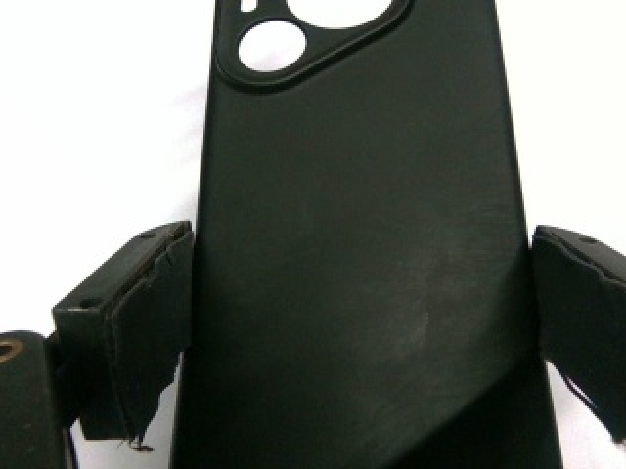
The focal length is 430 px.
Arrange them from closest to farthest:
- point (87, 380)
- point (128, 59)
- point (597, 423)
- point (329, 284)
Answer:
point (87, 380), point (329, 284), point (597, 423), point (128, 59)

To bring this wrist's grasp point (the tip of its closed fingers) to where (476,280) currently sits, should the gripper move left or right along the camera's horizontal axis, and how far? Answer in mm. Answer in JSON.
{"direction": "right", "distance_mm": 20}

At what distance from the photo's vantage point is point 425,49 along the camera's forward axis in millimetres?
99

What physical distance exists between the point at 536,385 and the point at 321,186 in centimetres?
5.6

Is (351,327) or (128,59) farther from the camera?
(128,59)

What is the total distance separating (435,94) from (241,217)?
0.168ft

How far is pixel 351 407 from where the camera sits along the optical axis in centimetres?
7.6

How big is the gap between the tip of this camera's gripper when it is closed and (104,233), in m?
0.100

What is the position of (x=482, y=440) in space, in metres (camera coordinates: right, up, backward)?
(0.031, -0.037, -0.076)

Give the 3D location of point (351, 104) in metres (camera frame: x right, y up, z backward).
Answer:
(0.009, 0.029, -0.094)

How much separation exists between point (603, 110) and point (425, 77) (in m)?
0.129

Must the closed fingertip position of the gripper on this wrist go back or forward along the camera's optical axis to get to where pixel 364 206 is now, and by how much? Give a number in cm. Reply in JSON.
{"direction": "back", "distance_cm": 2.4}

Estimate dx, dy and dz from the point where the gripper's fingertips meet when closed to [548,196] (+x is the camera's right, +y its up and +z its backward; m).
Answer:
(0.078, 0.017, -0.048)

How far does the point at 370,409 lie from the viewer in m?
0.075

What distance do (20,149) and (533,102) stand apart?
218 millimetres

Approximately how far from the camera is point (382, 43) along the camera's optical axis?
0.328ft

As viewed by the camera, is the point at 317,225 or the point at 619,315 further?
the point at 317,225

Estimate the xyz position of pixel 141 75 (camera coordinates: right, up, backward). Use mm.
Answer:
(-79, 74, -197)

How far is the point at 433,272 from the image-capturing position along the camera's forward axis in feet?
0.270

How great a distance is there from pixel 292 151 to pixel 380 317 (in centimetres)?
3.9

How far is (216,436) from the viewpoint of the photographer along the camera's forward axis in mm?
76

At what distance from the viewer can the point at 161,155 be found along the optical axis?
174mm

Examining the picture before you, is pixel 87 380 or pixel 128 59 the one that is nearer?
pixel 87 380

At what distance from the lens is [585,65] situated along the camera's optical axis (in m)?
0.192

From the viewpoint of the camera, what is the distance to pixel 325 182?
89 mm

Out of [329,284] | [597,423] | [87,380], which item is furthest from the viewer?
[597,423]
